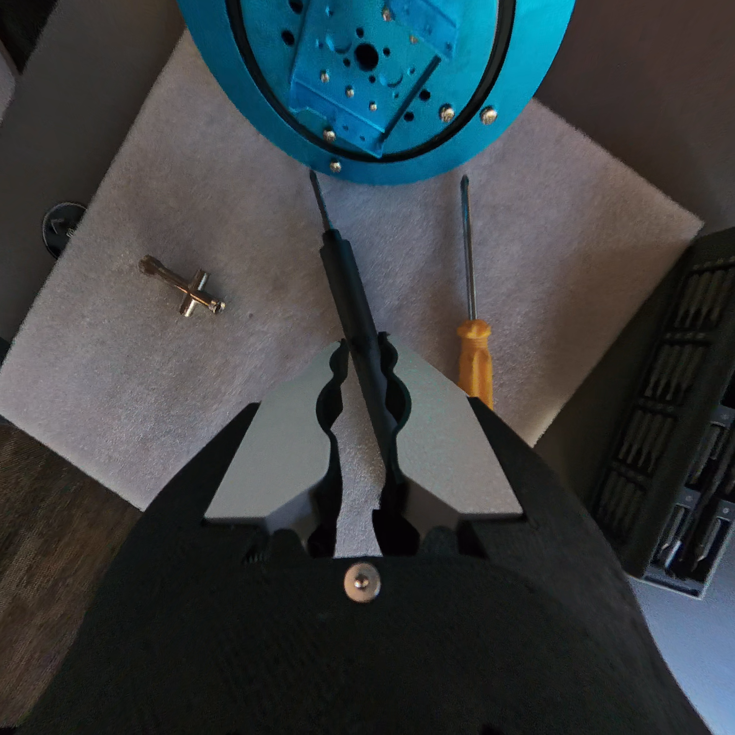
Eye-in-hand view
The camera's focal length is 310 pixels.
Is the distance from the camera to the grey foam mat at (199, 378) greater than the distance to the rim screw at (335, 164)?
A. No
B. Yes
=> B
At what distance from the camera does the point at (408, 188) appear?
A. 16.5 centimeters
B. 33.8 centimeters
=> A
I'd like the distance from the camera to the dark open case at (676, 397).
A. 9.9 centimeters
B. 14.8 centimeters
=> B
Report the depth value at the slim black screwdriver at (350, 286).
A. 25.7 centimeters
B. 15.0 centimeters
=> B
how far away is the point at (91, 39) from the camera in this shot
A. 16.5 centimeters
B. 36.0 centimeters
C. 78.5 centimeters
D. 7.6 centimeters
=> A
